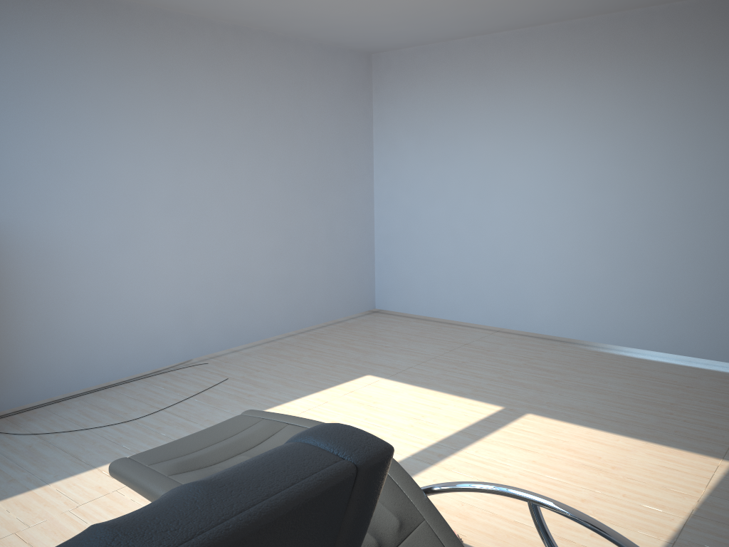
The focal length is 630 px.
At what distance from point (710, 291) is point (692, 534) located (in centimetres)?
293

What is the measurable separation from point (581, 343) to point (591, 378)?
1027mm

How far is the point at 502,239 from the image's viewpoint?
6314 millimetres

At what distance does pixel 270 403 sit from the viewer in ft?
14.8

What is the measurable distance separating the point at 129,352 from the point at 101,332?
1.00ft

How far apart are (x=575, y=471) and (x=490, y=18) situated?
390 cm

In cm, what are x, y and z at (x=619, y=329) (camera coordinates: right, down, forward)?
(230, 50, 569)

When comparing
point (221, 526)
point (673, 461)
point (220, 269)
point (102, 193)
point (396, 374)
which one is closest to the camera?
point (221, 526)

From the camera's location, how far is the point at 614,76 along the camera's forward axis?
5447 mm

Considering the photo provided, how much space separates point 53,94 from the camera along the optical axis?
4.42 metres

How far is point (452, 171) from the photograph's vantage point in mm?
6582

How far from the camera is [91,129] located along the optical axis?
183 inches

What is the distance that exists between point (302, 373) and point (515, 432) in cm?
193

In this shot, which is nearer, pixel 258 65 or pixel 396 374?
pixel 396 374

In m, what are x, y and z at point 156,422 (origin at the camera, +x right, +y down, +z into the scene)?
(-1.38, 0.99, 4.21)

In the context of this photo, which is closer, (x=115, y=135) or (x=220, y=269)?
(x=115, y=135)

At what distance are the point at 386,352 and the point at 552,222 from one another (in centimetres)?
199

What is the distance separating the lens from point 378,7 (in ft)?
16.7

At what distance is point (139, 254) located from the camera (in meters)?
5.04

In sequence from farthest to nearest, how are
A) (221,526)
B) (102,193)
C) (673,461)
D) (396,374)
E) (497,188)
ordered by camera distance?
(497,188) → (396,374) → (102,193) → (673,461) → (221,526)

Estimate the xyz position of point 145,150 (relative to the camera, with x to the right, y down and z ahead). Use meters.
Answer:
(-1.73, -0.97, 5.00)

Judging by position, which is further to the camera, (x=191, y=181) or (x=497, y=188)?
(x=497, y=188)

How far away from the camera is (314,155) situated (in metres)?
6.47
